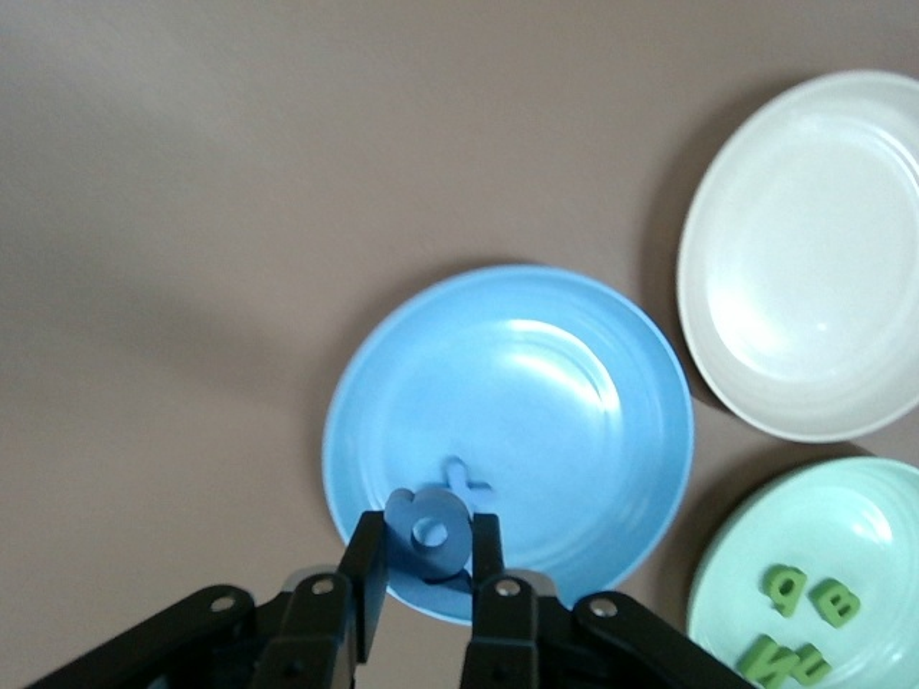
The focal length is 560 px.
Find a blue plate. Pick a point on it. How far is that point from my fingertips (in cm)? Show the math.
Where the fingertips would meet: at (429, 560), depth ≈ 16.4 cm
Blue plate: at (546, 401), depth ≈ 30.7 cm
Ahead = object depth − fingertip depth = 30.7 − 16.4 = 14.3 cm
Right of the fingertips ≈ 5.6 cm
Down from the fingertips ≈ -3.4 cm
Distance = √(ahead² + right² + down²) = √(14.3² + 5.6² + (-3.4)²) = 15.7 cm
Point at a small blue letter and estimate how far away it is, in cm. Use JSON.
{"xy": [431, 528], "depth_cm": 15.0}
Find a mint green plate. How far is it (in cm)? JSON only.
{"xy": [862, 517], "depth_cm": 36.0}
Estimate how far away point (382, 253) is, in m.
0.28
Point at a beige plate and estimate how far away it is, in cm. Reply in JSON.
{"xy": [806, 257], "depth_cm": 31.9}
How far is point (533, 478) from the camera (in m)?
0.31
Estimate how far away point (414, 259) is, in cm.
28.6
